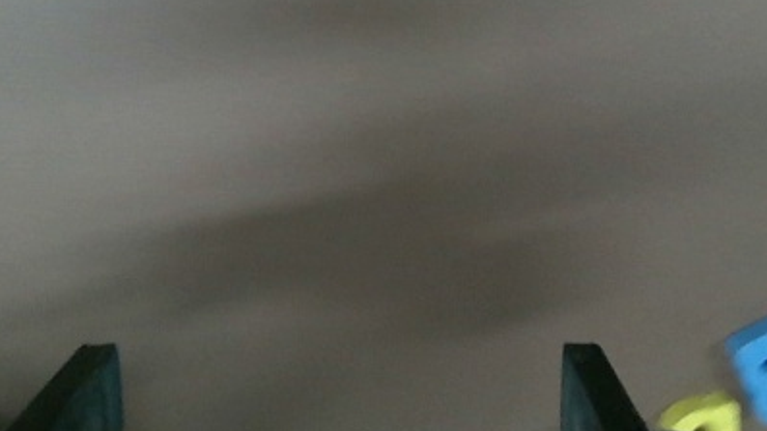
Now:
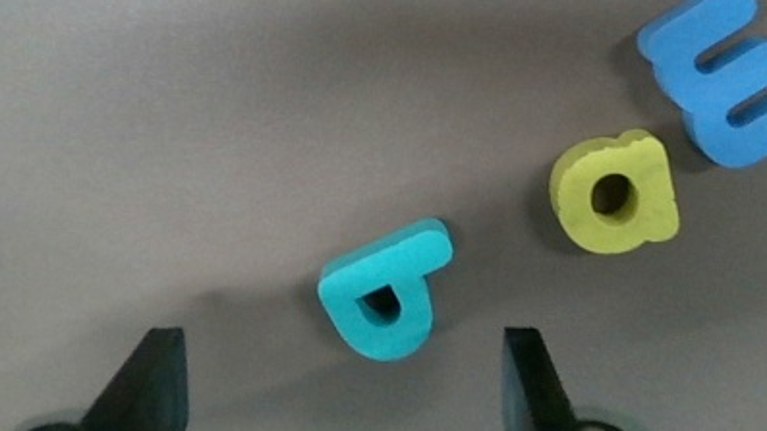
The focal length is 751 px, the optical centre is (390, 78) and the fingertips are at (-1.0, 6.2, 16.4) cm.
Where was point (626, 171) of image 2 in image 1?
[714, 422]
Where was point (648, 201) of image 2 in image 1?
out of view
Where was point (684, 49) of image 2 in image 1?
[759, 357]
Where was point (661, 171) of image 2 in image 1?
[735, 421]
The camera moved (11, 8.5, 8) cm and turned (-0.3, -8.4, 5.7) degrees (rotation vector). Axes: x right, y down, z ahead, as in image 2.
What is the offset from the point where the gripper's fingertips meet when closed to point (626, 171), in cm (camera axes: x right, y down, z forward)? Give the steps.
Match in image 1: (714, 422)
Lens distortion: small
With the camera's turn undone = (714, 422) rotated by (0.3, 8.4, -5.7) degrees = (890, 403)
Parallax in x = 890 - 626 = 264 px
Pixels from centre = 890 - 390 = 500 px
Depth = (focal length * move right - pixels from centre * move ahead) / parallax = (751 * 11 - 500 * 8) / 264 = (8261 - 4000) / 264 = 4261 / 264 = 16.1 cm
Right of the camera = (x - centre x) * depth / focal length = (626 - 390) * 16.1 / 751 = 5.1 cm
Down from the camera = (y - centre y) * depth / focal length = (171 - 78) * 16.1 / 751 = 2.0 cm
From the fingertips = (right, down, depth) - fingertips = (5.1, 2.0, 16.1) - (-1.0, 6.2, 16.4) = (6.1, -4.2, -0.3) cm
Between the fingers? no
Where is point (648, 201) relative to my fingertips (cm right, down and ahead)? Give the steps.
Match in image 1: out of view, so can't triangulate
Depth by eye ≈ 15.9 cm
Right of the camera = (x - centre x) * depth / focal length = (648 - 390) * 15.9 / 751 = 5.5 cm
Down from the camera = (y - centre y) * depth / focal length = (201 - 78) * 15.9 / 751 = 2.6 cm
From the fingertips = (right, down, depth) - fingertips = (5.5, 2.6, 15.9) - (-1.0, 6.2, 16.4) = (6.5, -3.6, -0.5) cm
Between the fingers? no
